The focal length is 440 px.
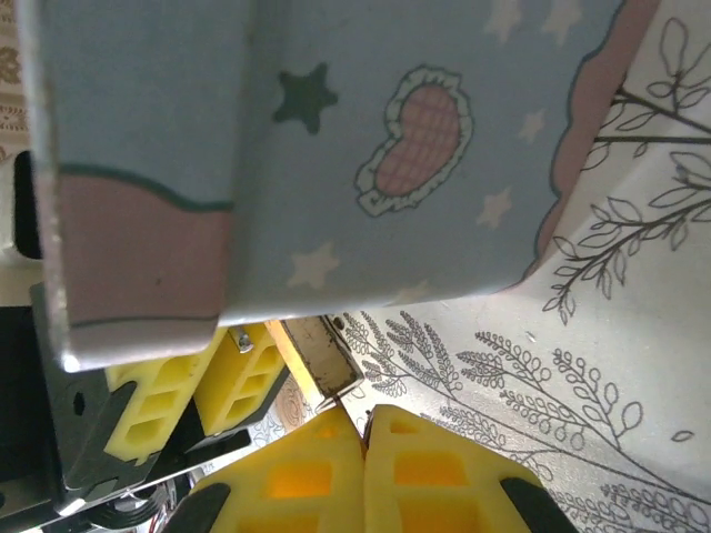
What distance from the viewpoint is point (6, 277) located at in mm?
158

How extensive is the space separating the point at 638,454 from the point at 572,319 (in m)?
0.023

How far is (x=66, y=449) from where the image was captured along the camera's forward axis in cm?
11.0

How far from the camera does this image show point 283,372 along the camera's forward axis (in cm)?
14.8

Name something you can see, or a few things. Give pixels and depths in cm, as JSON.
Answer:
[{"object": "padlock", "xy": [317, 358], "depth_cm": 9.9}]

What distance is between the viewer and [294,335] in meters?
0.101

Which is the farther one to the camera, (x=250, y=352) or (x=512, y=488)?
(x=250, y=352)

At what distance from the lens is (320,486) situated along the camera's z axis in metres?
0.072

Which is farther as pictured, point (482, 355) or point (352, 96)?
point (482, 355)

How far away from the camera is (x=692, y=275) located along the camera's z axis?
0.060 meters

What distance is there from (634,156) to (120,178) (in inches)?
2.74

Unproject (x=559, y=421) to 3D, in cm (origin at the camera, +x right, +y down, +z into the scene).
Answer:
(3.6, 2.8, 7.8)

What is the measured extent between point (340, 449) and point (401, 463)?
0.010 meters

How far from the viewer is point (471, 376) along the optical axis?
0.095 meters

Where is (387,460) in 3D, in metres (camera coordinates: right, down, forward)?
(0.005, 0.031, 0.069)

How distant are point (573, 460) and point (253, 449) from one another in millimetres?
180

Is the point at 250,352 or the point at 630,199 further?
the point at 250,352

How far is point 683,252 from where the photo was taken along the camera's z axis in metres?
0.061
